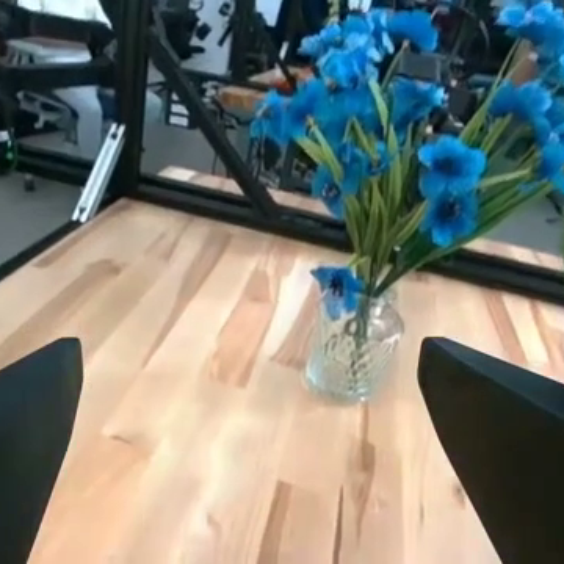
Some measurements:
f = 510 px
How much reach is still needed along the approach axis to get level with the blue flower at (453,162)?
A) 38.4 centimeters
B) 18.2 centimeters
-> B
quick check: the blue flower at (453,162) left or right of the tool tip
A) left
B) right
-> B
